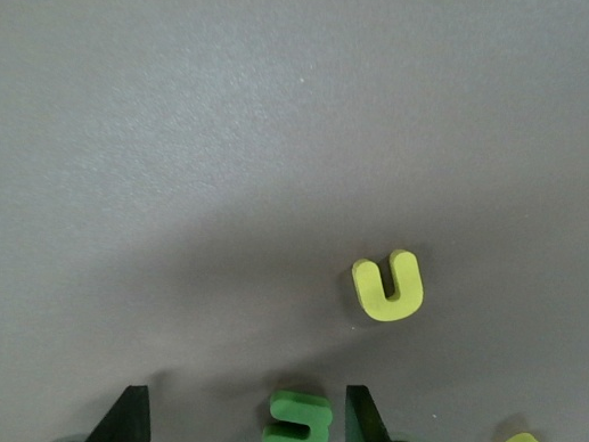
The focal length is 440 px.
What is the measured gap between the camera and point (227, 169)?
0.529 feet

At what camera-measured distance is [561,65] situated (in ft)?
0.554

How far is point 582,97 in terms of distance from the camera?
0.170m

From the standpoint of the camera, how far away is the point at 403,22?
0.536 ft

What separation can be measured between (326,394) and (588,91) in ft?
0.496

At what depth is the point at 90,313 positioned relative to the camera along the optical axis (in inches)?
6.30

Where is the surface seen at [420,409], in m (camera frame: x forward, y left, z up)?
(0.173, -0.050, -0.074)

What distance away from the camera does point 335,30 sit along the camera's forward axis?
16.2 cm

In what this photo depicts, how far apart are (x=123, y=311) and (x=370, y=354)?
95 mm

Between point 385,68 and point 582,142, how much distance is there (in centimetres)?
8.0

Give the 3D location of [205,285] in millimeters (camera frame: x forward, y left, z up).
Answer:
(163, 33, -24)

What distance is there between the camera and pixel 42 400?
0.527 ft

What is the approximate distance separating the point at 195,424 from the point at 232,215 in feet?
0.269

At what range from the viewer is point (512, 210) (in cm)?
17.1

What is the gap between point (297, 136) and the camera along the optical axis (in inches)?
6.40

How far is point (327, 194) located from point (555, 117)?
0.090m

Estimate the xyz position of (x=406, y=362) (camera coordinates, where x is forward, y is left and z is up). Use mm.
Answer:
(171, -43, -55)

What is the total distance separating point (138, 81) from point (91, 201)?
46mm
